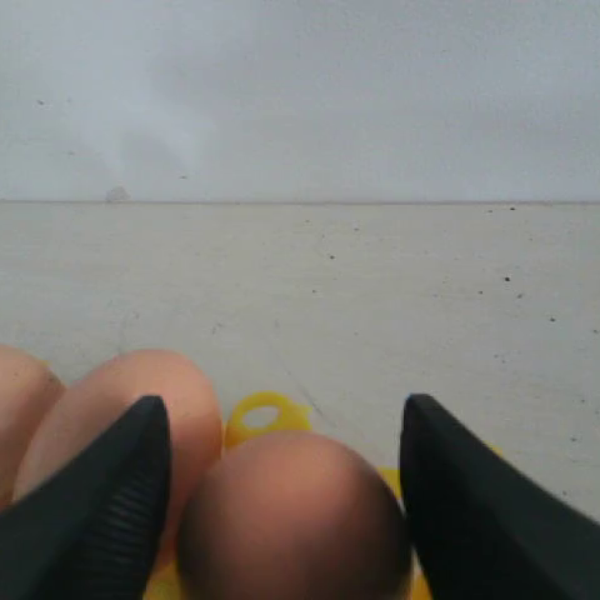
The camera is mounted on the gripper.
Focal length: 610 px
- If the orange-brown egg at [94, 403] were shoved to the right across the picture, would it head toward the edge or the middle?
- the middle
- If the gripper must move away from the orange-brown egg at [94, 403], should it shift right or left in this view?
- right
